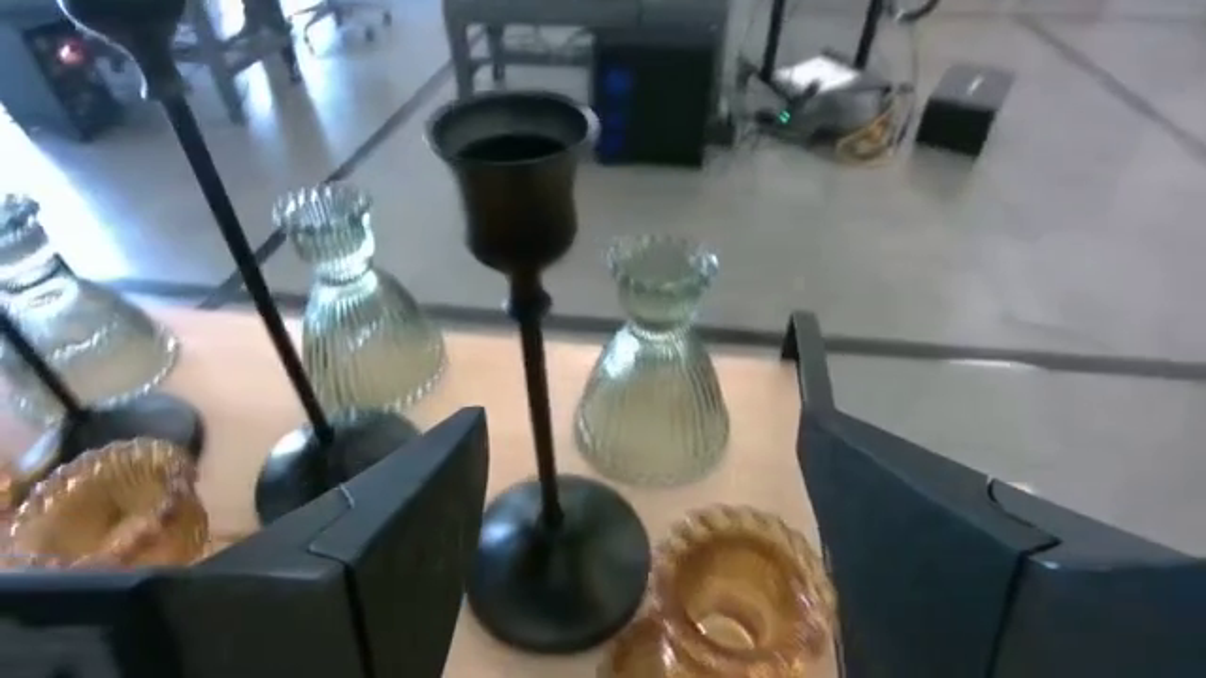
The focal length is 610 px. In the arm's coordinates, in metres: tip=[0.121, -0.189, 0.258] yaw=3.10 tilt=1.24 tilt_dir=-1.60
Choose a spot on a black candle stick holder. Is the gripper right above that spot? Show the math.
Black candle stick holder: at (554, 586)
Where the gripper would land: (654, 569)
Offset right in the picture ≈ -0.030 m
Offset up in the picture ≈ 0.030 m, after correcting for the viewing angle (in raw pixels, the point is below the landing spot)
Picture right, in the arm's axes = (cos(yaw), sin(yaw)) = (cos(3.10), sin(3.10)) = (-0.999, 0.042)
Picture up, in the arm's axes = (-sin(yaw), cos(yaw)) = (-0.042, -0.999)
Move = offset right × picture right + offset up × picture up = -0.030 × (-0.999, 0.042) + 0.030 × (-0.042, -0.999) = (0.029, -0.031) m
Target = tip + move = (0.121, -0.189) + (0.029, -0.031) = (0.150, -0.220) m
Length of the move = √(0.029² + (-0.031)²) = 0.042 m
Lined up (within 0.02 m)? 0.042 ≥ 0.02, so no
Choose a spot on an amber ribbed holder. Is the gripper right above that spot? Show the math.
Amber ribbed holder: at (110, 515)
Where the gripper would land: (654, 569)
Offset right in the picture ≈ -0.133 m
Offset up in the picture ≈ 0.013 m
Picture right, in the arm's axes = (cos(yaw), sin(yaw)) = (cos(3.10), sin(3.10)) = (-0.999, 0.042)
Picture up, in the arm's axes = (-sin(yaw), cos(yaw)) = (-0.042, -0.999)
Move = offset right × picture right + offset up × picture up = -0.133 × (-0.999, 0.042) + 0.013 × (-0.042, -0.999) = (0.132, -0.019) m
Target = tip + move = (0.121, -0.189) + (0.132, -0.019) = (0.253, -0.208) m
Length of the move = √(0.132² + (-0.019)²) = 0.133 m
Lined up (within 0.02 m)? 0.133 ≥ 0.02, so no
